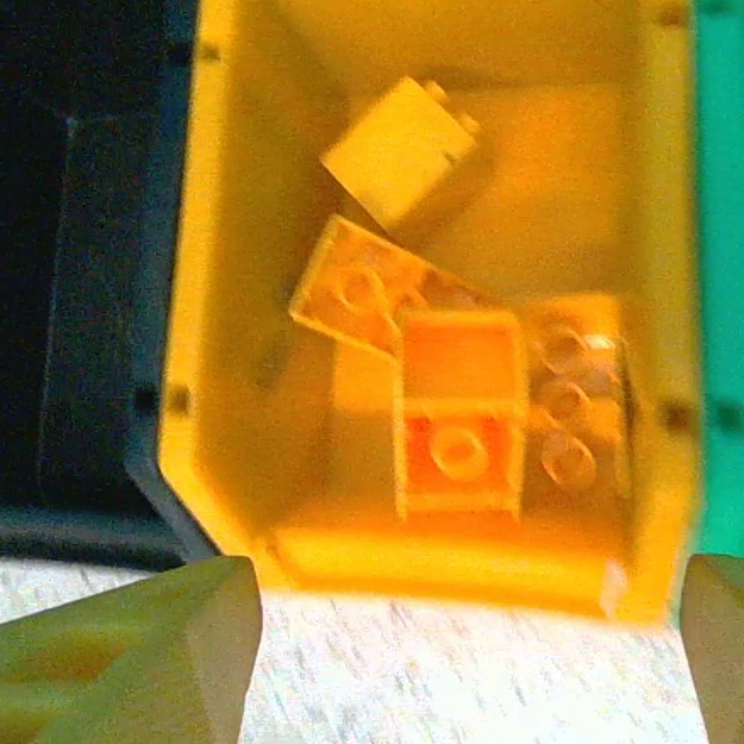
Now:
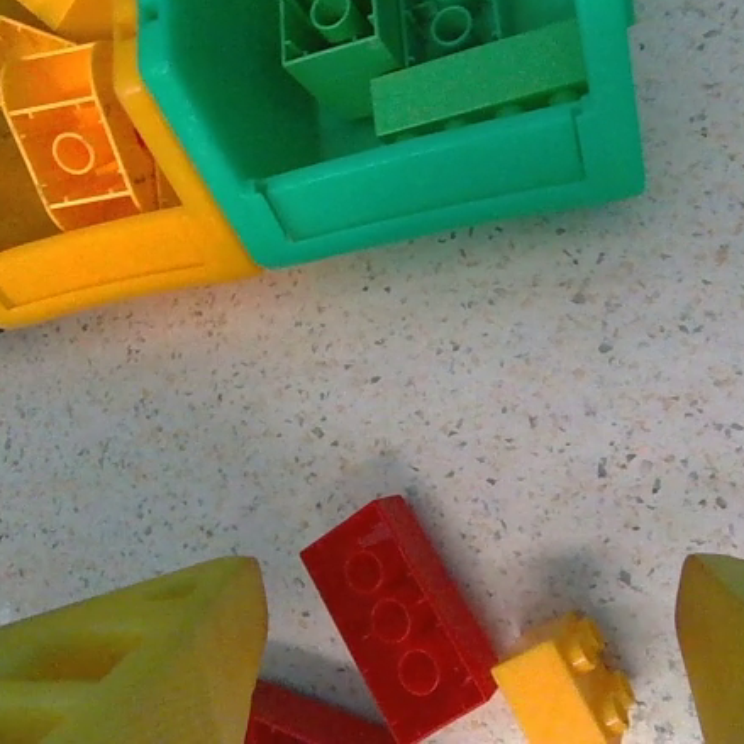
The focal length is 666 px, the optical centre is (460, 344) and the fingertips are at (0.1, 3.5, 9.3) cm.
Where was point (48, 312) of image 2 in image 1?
[336, 594]
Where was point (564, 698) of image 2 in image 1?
out of view
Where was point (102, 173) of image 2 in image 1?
[488, 483]
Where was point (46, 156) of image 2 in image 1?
[422, 450]
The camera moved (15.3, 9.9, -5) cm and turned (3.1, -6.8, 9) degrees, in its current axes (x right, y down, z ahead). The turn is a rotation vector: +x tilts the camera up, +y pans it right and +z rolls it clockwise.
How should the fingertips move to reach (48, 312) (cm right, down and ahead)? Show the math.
Match in image 1: (336, 594)
Lens distortion: small
Corrected for the turn = (336, 594) rotated by (-3.1, 6.8, -9) degrees = (458, 643)
Disparity in x = 458 - 48 = 410 px
Pixels from centre = 458 - 460 = -2 px
Depth = (focal length * move right - pixels from centre * move ahead) / disparity = (666 * 15.3 - (-2) * (-5)) / 410 = (10189.8 - 10) / 410 = 10179.8 / 410 = 24.8 cm
Right of the camera: about -15.5 cm
Down from the camera: about -1.2 cm
Offset = (right, down, depth) - fingertips = (-15.5, -1.2, 24.8) - (0.1, 3.5, 9.3) = (-15.6, -4.7, 15.5) cm
Between the fingers? no
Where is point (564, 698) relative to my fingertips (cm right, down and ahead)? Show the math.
Match in image 1: out of view, so can't triangulate
Depth: about 16.5 cm
Right of the camera = (x - centre x) * depth / focal length = (564 - 460) * 16.5 / 666 = 2.6 cm
Down from the camera = (y - centre y) * depth / focal length = (698 - 344) * 16.5 / 666 = 8.8 cm
Offset = (right, down, depth) - fingertips = (2.6, 8.8, 16.5) - (0.1, 3.5, 9.3) = (2.5, 5.3, 7.2) cm
Between the fingers? no
